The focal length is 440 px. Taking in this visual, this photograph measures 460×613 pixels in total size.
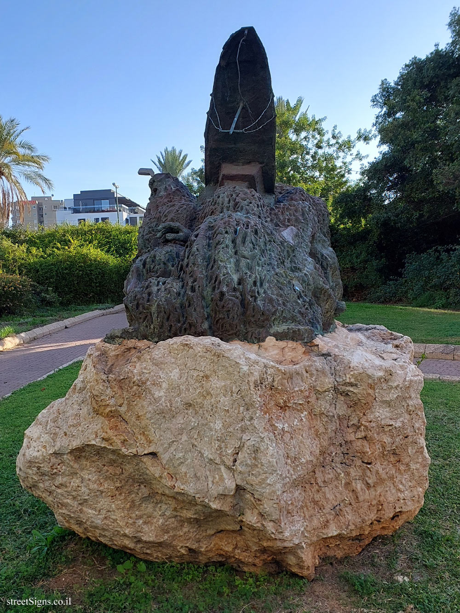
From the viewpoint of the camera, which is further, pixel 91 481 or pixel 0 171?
pixel 0 171

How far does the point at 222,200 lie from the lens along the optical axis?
269 centimetres

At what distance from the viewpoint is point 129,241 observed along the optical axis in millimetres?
17312

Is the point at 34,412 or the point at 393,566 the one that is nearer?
the point at 393,566

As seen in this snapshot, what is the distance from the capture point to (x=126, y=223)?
2561 cm

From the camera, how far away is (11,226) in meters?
18.3

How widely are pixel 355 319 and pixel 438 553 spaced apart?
753cm

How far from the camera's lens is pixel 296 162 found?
15914mm

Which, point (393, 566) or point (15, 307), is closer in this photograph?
point (393, 566)

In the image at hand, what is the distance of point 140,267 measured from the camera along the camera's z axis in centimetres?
262

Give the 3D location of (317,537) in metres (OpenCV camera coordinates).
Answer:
(0.38, 1.00, 1.89)

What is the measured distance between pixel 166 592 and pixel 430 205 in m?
12.8

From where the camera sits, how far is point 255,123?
3066mm

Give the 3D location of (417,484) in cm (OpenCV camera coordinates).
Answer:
(92, 87, 213)

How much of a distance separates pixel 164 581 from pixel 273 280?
4.99 ft

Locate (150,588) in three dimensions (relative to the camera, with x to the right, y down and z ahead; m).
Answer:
(-0.35, 1.26, 1.94)

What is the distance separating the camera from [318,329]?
2412 mm

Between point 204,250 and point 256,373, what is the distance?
79cm

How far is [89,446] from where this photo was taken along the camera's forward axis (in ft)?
6.31

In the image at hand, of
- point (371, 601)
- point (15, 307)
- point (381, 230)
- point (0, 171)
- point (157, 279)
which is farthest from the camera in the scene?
point (0, 171)

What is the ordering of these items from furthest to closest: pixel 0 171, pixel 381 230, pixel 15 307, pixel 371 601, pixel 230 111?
1. pixel 0 171
2. pixel 381 230
3. pixel 15 307
4. pixel 230 111
5. pixel 371 601

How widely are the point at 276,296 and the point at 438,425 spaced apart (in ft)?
8.40

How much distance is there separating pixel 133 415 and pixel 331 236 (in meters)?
13.8
